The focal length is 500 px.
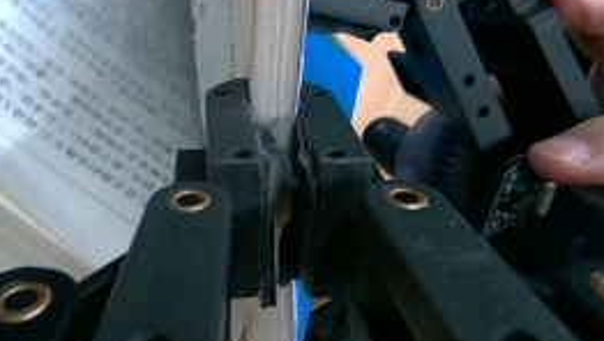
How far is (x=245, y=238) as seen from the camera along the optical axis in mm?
85

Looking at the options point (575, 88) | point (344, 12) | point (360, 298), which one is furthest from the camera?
point (575, 88)

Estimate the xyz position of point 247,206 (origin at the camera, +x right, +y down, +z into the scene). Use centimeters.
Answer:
(-0.9, 0.6, 8.4)

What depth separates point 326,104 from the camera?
103 millimetres

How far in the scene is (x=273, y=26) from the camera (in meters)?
0.093

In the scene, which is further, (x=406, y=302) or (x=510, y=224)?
(x=510, y=224)

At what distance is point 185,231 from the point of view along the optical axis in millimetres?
67

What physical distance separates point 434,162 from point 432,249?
0.091m

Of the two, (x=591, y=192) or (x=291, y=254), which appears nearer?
(x=291, y=254)

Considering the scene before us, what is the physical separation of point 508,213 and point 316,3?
80mm

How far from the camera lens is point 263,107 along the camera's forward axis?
9.8 centimetres

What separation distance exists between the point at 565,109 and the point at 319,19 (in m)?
0.076

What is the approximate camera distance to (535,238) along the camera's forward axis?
151 millimetres

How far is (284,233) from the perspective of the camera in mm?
97

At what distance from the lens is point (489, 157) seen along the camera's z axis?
0.483 ft

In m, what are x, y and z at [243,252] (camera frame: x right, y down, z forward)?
(-0.010, 0.014, 0.086)

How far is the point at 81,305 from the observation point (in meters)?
0.060

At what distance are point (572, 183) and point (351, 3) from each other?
0.077m

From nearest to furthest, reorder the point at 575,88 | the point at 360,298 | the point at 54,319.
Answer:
the point at 54,319, the point at 360,298, the point at 575,88

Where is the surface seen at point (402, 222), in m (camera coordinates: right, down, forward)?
(0.013, 0.007, 0.071)

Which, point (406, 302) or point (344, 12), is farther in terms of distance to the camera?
point (344, 12)

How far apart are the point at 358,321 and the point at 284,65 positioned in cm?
4.7

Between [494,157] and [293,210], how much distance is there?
78 mm
